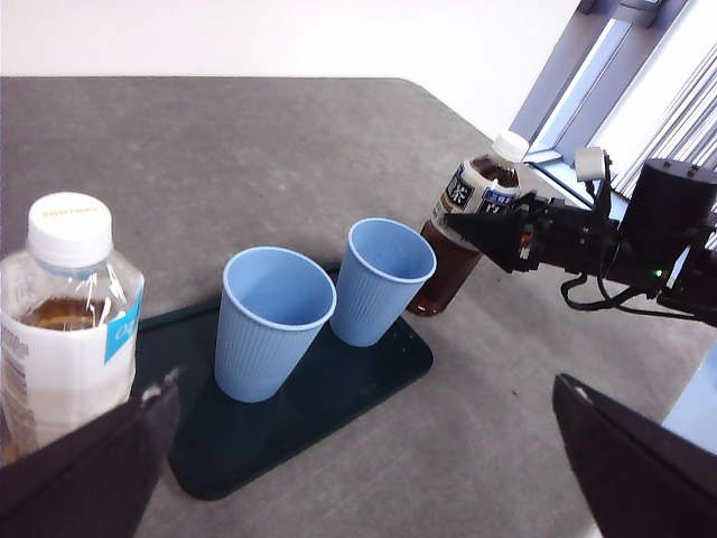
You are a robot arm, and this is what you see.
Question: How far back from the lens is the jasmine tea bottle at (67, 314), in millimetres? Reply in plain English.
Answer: The estimated depth of the jasmine tea bottle at (67, 314) from the camera is 220 mm.

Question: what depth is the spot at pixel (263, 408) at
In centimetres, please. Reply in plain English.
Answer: The estimated depth of the spot at pixel (263, 408) from the camera is 41.4 cm.

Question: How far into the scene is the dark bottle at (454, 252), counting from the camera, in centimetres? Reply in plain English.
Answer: The dark bottle at (454, 252) sits 51.1 cm from the camera.

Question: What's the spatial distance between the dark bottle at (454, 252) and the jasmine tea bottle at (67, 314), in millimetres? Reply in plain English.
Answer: The dark bottle at (454, 252) and the jasmine tea bottle at (67, 314) sit about 364 mm from each other.

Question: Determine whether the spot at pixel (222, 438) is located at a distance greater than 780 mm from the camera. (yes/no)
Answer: no

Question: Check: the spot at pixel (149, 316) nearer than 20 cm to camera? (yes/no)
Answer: no

